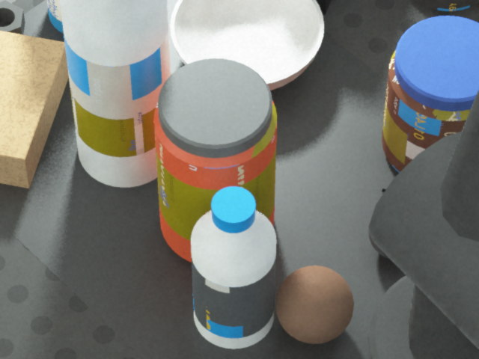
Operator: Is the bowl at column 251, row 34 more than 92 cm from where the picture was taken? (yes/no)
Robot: Yes.
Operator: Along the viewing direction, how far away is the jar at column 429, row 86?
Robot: 135 cm.
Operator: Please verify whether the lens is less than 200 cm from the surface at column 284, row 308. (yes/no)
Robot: Yes.
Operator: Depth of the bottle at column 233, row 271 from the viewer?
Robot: 127 cm.
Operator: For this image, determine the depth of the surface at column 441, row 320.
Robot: 124 cm.
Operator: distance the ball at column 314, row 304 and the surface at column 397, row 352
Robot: 7 cm.
